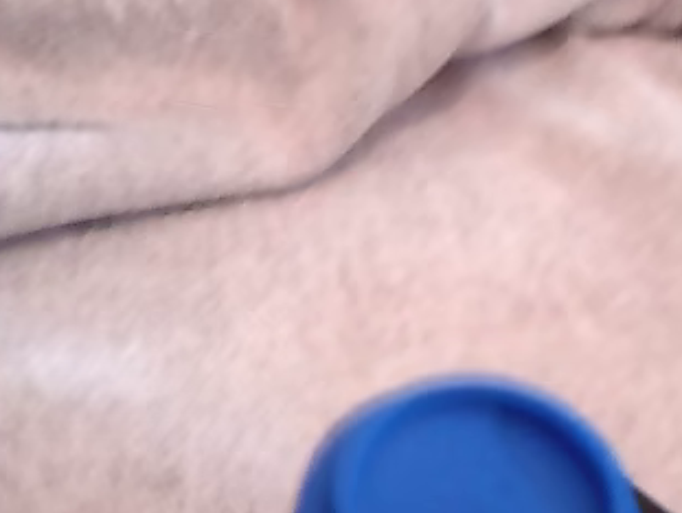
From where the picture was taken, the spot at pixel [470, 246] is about 22.1 cm away.
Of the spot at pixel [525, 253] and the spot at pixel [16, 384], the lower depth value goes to the spot at pixel [16, 384].
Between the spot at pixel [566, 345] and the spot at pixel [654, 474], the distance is 3.4 cm.
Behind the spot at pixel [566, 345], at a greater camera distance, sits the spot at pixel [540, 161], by 4.6 cm.
